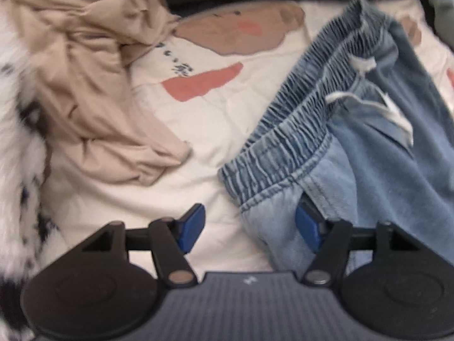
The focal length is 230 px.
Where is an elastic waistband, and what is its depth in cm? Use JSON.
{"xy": [289, 133], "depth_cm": 17.8}
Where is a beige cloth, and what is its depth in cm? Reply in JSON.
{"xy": [86, 9], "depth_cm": 13.2}
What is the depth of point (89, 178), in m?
0.156
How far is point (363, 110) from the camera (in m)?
0.250
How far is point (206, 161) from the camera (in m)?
0.203
